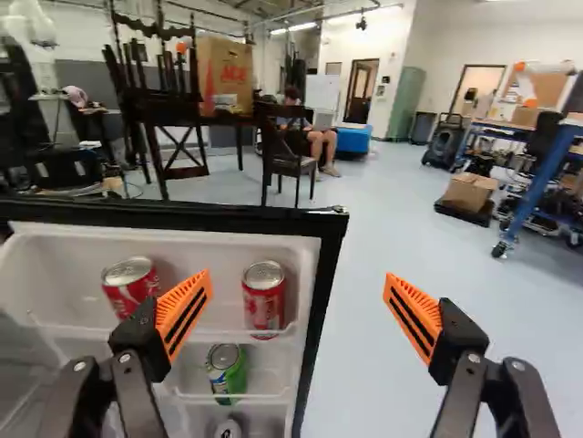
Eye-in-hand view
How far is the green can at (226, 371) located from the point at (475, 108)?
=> ~8229 millimetres
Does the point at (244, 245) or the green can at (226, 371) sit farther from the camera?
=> The green can at (226, 371) is further away.
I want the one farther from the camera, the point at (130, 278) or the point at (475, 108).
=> The point at (475, 108) is more distant.
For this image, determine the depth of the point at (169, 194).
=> 2243 millimetres or so.
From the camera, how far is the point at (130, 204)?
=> 264 millimetres, roughly.
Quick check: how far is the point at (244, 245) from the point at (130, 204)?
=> The distance is about 146 millimetres.
